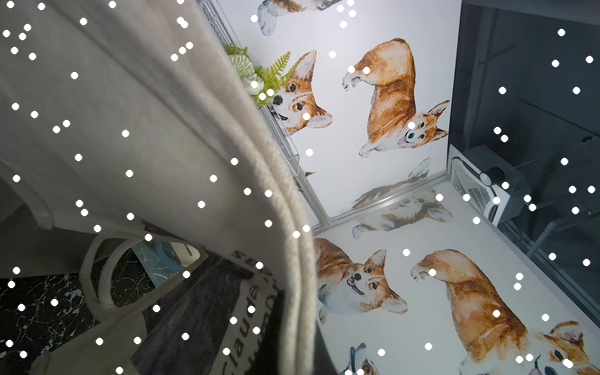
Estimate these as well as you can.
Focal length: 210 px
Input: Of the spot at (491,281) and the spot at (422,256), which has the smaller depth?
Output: The spot at (491,281) is the nearer one.
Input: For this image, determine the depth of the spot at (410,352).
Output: Estimated at 62.1 cm.
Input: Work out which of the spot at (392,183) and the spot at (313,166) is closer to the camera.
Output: The spot at (313,166) is closer.
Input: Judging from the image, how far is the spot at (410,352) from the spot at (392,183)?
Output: My estimate is 53.6 cm.
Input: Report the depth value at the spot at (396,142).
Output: Close to 73.1 cm.
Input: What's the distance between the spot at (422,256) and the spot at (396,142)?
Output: Approximately 39.3 cm.
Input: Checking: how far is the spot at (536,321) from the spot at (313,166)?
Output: 71.8 cm or so.
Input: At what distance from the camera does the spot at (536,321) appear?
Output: Depth: 54.8 cm.
